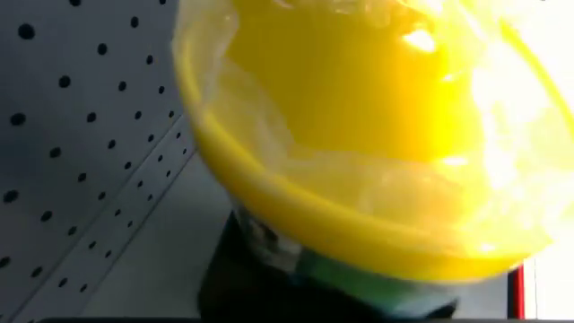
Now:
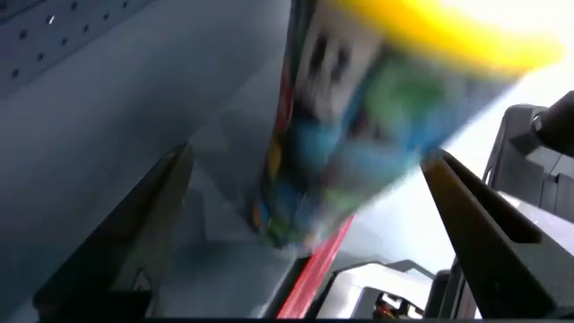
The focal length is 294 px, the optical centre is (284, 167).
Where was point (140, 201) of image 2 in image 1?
on the gripper
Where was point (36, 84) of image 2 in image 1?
[102, 292]
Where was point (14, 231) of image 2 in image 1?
out of view
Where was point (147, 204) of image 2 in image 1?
on the gripper
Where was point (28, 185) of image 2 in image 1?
out of view
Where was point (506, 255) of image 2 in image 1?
on the gripper
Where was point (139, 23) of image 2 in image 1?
[197, 168]
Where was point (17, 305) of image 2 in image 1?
out of view
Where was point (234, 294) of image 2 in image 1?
out of view
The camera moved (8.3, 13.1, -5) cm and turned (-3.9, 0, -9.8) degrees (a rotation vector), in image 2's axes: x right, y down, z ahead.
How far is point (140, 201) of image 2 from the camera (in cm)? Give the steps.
In image 1: it moves with the camera, so can't triangulate
Depth by eye ≈ 9.3 cm
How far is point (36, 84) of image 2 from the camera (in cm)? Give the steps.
In image 1: (102, 292)
Lens distortion: small
Corrected for the turn = (102, 292) rotated by (3.9, 0, 9.8) degrees = (90, 237)
Parallax in y = 237 − 84 = 153 px
Pixels from centre = 237 − 167 = 70 px
Depth = (focal length × move down − pixels from centre × move ahead) / parallax = (294 × 13.1 − 70 × (-5)) / 153 = (3851.4 − (-350)) / 153 = 4201.4 / 153 = 27.5 cm
